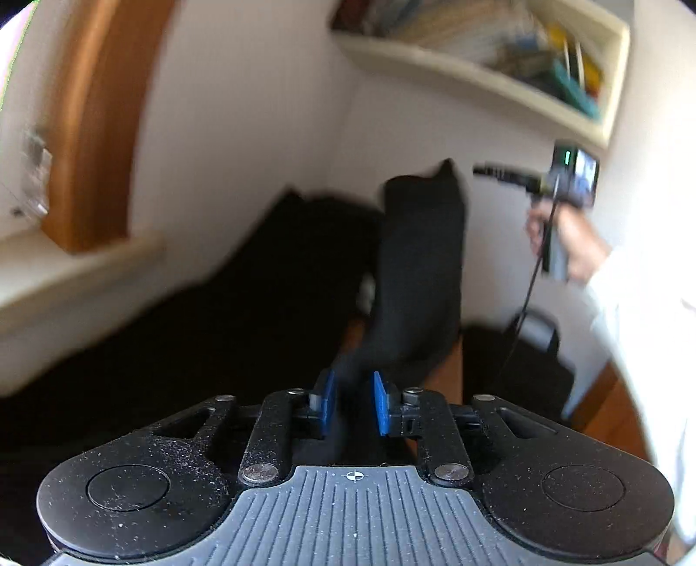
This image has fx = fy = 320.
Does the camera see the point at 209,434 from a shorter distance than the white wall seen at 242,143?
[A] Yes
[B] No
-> A
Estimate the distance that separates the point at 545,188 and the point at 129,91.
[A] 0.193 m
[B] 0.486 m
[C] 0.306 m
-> B
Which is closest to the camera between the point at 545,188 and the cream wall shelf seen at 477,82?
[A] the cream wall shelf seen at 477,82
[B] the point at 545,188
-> B
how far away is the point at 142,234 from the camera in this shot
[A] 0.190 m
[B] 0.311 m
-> B
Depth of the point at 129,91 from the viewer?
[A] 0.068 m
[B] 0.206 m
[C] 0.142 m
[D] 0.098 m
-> B
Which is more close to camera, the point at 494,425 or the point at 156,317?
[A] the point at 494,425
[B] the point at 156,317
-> A
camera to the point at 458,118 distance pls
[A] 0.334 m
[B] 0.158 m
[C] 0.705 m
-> C
